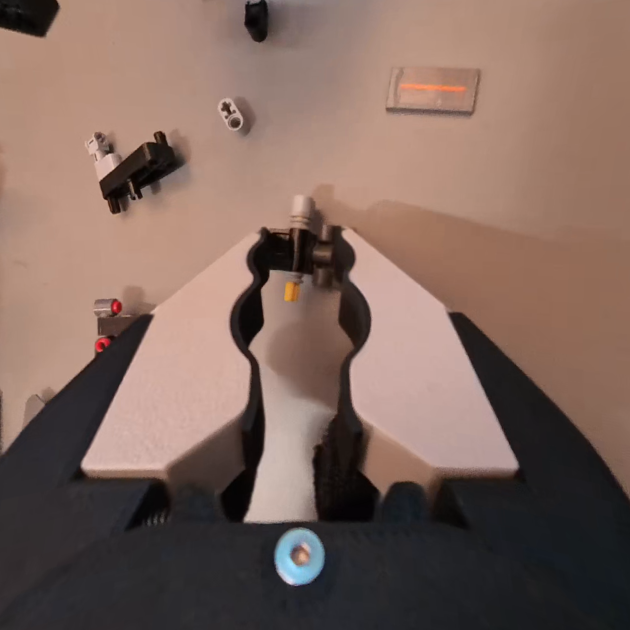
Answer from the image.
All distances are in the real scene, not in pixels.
For the log: distance between the spot at pixel (219, 475) and the spot at pixel (256, 577)?
=> about 25 mm
Depth of the spot at pixel (570, 246) from the viewer?
=> about 142 mm
depth check: the spot at pixel (219, 475) vs the spot at pixel (256, 577), which is farther
=> the spot at pixel (219, 475)
Judging from the image, how far is the spot at pixel (233, 515) from the spot at pixel (570, 246)?
=> about 165 mm
